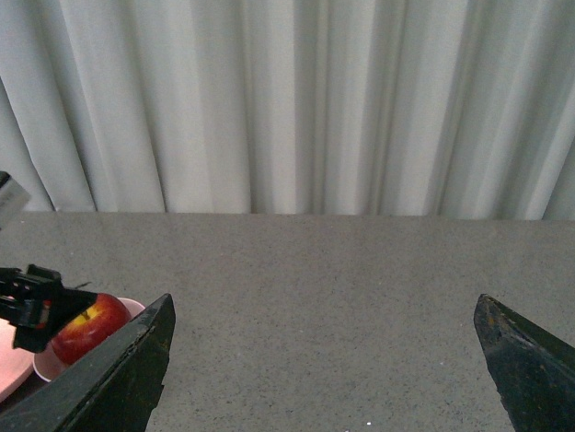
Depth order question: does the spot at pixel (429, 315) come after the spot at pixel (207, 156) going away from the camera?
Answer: no
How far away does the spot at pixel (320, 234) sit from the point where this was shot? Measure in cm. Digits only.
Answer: 67
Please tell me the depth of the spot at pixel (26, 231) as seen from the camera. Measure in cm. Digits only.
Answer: 69
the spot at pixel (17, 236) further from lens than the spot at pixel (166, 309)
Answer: yes
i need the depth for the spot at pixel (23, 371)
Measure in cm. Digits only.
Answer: 38
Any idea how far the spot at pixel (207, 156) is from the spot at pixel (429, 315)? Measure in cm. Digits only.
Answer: 46
